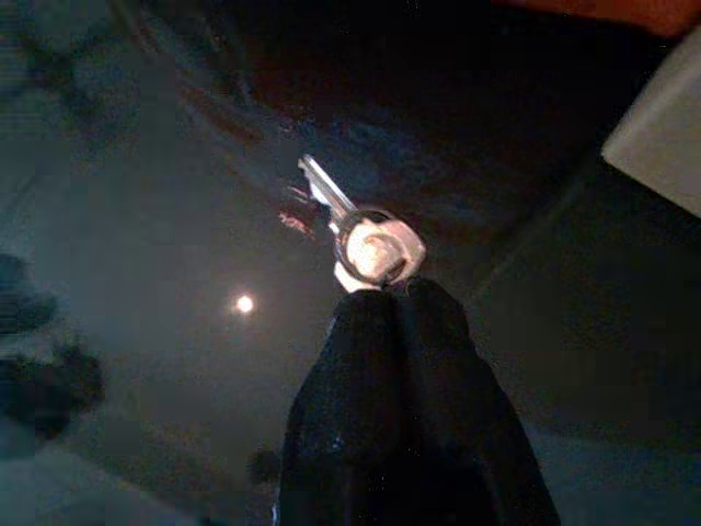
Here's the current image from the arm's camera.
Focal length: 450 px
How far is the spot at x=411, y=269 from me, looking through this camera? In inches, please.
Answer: That's 4 in.
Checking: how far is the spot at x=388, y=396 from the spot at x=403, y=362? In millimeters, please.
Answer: Looks like 11 mm.
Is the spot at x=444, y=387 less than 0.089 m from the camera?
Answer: yep
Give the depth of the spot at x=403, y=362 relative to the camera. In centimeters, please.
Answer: The depth is 7 cm.
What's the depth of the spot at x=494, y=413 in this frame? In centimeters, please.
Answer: Its depth is about 6 cm.
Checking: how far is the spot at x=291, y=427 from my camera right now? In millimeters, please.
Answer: Its depth is about 63 mm.
